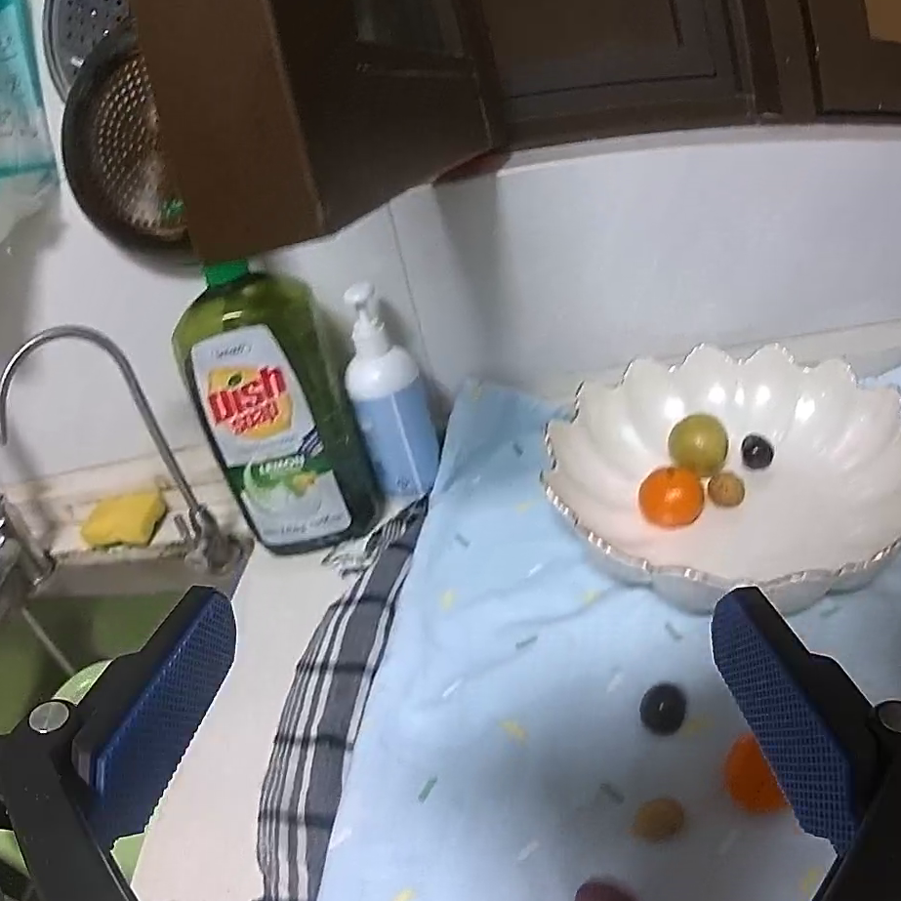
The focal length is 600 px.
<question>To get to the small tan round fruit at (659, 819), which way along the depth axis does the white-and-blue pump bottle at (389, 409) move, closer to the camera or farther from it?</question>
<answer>closer</answer>
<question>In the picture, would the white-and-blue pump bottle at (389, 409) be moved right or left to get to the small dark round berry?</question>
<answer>right</answer>
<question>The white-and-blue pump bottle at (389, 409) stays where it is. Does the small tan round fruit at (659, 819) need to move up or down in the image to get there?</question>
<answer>up</answer>
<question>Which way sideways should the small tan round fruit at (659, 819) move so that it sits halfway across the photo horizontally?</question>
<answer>left</answer>
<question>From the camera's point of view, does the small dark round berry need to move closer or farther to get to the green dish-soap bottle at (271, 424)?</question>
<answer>farther</answer>
